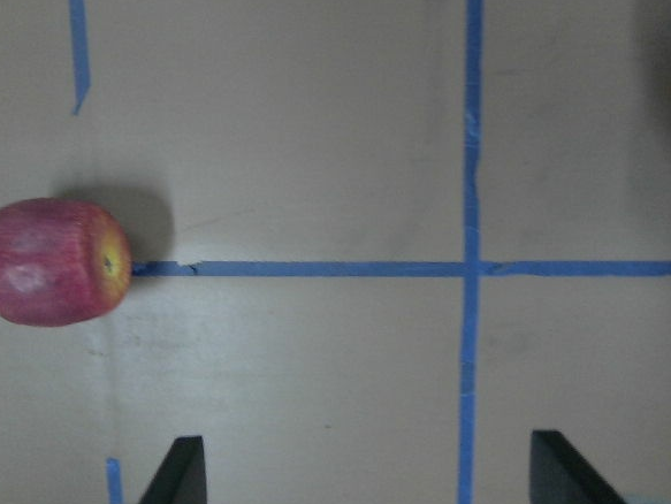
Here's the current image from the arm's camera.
Prompt: Which sits in front relative to the camera, the spot at (x=101, y=502) or the red apple located at (x=52, y=260)?
Options: the red apple located at (x=52, y=260) | the spot at (x=101, y=502)
Response: the red apple located at (x=52, y=260)

Prompt: What's the z-distance of the spot at (x=300, y=303) from the camera?
Options: 34.8 centimeters | 161.9 centimeters | 75.1 centimeters
Response: 34.8 centimeters

Prompt: How far does the camera sit from the spot at (x=150, y=227)?
Options: 34.5 centimeters | 57.3 centimeters | 20.8 centimeters
Response: 34.5 centimeters

Prompt: What distance is there between the spot at (x=605, y=62) and the red apple located at (x=52, y=260)?
Options: 90.8 centimeters | 55.0 centimeters | 33.3 centimeters | 20.2 centimeters
Response: 33.3 centimeters

Prompt: How far into the scene is the spot at (x=376, y=142), counting from the camera?
Options: 60.8 centimeters | 17.9 centimeters | 33.0 centimeters
Response: 33.0 centimeters

Prompt: Say the depth of the spot at (x=474, y=427).
Options: 21.5 centimeters | 59.4 centimeters | 35.7 centimeters
Response: 35.7 centimeters

Prompt: Along the viewing direction, how far away is the spot at (x=605, y=62)?
Options: 150.1 centimeters | 89.4 centimeters | 31.7 centimeters | 53.2 centimeters
Response: 31.7 centimeters

